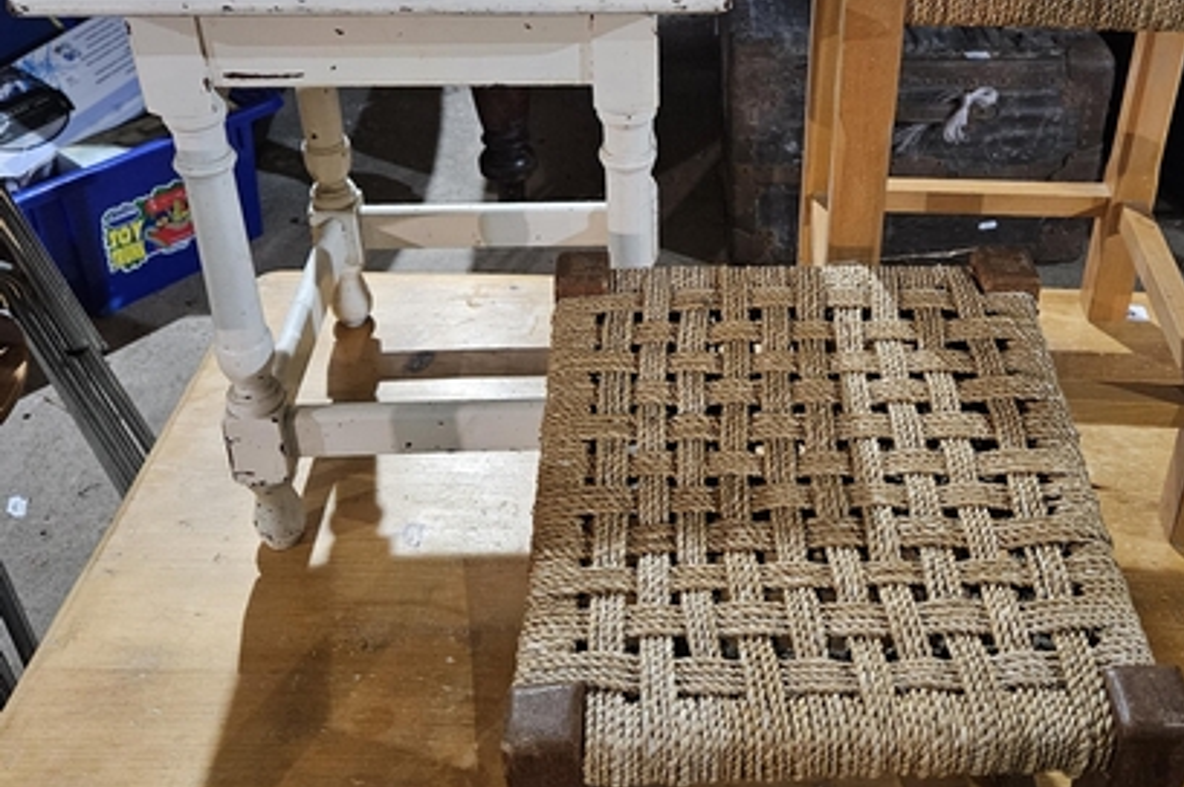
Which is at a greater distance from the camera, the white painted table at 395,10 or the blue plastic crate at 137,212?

The blue plastic crate

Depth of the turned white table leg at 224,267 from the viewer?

136 cm

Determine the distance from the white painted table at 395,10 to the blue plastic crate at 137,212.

92 cm

